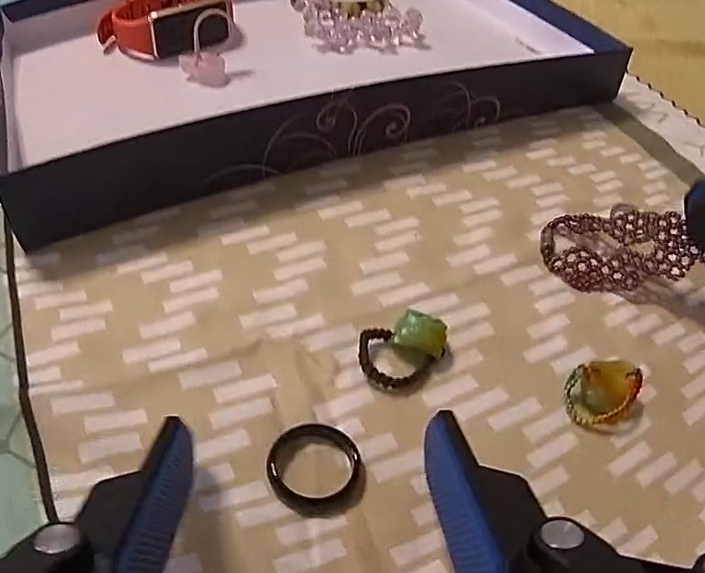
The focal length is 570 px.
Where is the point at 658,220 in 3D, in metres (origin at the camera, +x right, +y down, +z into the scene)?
(0.121, -0.025, 0.200)

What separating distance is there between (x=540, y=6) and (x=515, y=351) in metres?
0.243

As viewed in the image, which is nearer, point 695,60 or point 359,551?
point 359,551

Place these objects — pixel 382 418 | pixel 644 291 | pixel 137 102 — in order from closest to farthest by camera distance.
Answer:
pixel 382 418 → pixel 644 291 → pixel 137 102

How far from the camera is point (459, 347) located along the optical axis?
6.28 inches

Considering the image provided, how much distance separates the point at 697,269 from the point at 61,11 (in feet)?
1.119

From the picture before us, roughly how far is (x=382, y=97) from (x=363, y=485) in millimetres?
134

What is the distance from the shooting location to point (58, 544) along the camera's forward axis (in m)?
0.068

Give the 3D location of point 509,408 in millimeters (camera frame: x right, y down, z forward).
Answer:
(43, 33, 147)

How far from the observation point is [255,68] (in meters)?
0.254

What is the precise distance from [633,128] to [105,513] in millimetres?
281

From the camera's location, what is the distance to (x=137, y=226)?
0.179 m

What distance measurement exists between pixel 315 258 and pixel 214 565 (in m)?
0.097

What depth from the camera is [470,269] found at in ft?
0.592

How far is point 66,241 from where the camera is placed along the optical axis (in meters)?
0.172

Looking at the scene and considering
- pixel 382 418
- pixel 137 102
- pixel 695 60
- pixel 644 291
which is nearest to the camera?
pixel 382 418

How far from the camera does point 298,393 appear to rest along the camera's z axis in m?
0.144

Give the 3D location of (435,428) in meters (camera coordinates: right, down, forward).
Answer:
(0.018, 0.030, 0.116)

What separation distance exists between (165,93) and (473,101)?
0.134 metres

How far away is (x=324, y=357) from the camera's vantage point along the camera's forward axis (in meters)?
0.152

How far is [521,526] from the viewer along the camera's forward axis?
82 millimetres

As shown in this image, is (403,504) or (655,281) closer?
(403,504)

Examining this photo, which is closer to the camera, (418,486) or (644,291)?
(418,486)
